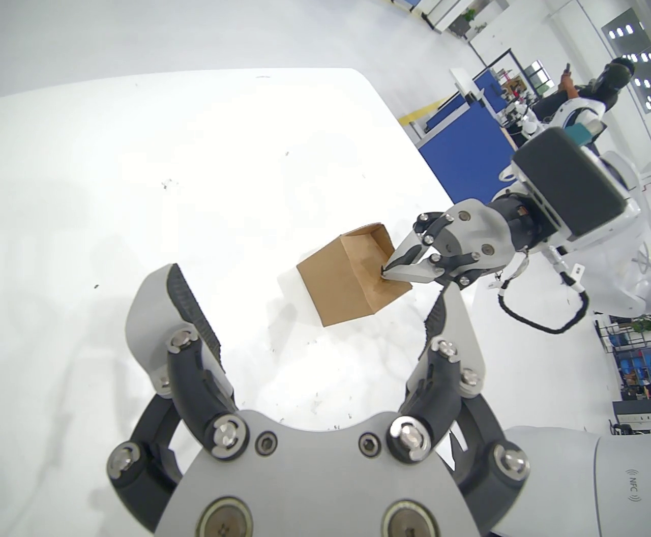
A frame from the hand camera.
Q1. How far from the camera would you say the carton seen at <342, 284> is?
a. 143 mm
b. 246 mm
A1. b

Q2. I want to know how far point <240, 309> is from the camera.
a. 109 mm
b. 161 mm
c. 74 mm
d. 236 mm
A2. d

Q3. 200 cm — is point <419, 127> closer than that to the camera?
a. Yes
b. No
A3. b

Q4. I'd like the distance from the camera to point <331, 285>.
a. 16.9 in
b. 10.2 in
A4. b

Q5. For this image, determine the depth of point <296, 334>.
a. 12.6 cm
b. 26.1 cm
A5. b

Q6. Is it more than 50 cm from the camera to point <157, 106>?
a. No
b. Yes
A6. a

